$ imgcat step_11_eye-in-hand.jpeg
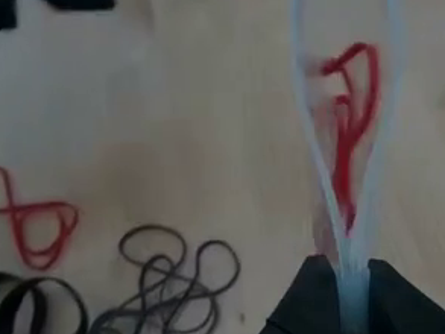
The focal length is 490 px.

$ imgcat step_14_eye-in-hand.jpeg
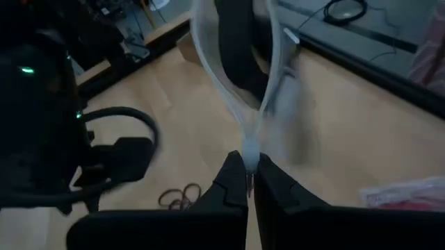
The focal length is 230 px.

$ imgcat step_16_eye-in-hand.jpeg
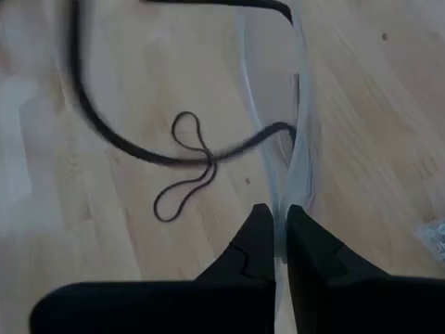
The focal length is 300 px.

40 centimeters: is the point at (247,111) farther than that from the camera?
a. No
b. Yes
a.

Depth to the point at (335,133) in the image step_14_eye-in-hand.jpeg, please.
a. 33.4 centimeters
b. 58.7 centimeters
a.

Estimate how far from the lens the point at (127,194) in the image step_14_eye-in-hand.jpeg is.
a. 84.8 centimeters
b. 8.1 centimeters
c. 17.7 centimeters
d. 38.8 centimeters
d.

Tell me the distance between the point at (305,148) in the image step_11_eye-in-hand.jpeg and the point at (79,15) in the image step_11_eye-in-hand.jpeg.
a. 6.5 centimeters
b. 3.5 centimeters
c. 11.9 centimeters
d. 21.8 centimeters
d.

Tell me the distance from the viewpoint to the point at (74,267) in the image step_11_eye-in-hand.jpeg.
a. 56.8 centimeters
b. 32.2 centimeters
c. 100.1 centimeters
b.

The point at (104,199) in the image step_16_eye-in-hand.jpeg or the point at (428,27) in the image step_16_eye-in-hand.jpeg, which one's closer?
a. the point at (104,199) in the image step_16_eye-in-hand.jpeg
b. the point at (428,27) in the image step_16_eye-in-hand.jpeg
b.

